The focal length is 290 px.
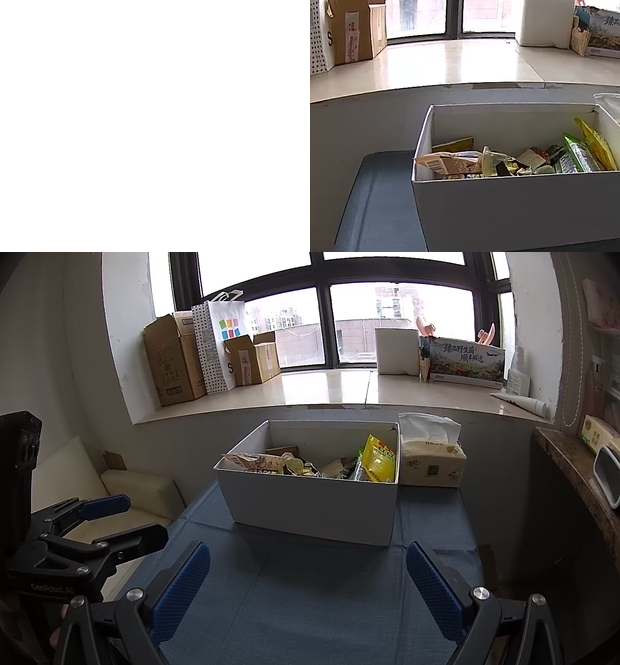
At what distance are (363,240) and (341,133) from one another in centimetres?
26.5

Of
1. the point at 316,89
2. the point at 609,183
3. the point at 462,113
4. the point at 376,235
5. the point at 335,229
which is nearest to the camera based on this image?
the point at 609,183

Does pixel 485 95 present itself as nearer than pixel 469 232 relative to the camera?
No

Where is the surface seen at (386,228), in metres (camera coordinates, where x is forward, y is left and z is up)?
(0.391, 0.121, -0.141)

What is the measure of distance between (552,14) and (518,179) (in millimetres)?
714

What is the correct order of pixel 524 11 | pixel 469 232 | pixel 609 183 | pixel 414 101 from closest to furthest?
pixel 609 183 → pixel 469 232 → pixel 414 101 → pixel 524 11

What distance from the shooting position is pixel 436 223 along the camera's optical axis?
1.029 ft

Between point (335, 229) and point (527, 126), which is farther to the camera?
point (335, 229)

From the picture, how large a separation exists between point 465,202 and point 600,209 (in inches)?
6.52

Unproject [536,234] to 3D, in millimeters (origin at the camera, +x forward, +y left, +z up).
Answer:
(324, -85, -131)

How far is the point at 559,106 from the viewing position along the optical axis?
0.468m

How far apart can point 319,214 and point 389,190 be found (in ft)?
1.050

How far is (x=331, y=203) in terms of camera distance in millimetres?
634

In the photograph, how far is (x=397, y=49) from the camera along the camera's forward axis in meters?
0.916

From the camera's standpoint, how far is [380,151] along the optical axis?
1.935 ft

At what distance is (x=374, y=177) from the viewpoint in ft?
1.682

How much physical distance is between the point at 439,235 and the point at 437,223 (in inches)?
0.85

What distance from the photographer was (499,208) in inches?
11.96

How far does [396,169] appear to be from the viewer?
20.96 inches

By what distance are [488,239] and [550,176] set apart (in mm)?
112

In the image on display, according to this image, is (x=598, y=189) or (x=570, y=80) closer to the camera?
(x=598, y=189)

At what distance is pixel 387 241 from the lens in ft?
1.210

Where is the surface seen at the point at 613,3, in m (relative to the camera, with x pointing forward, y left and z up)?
(1.010, -0.565, 0.546)
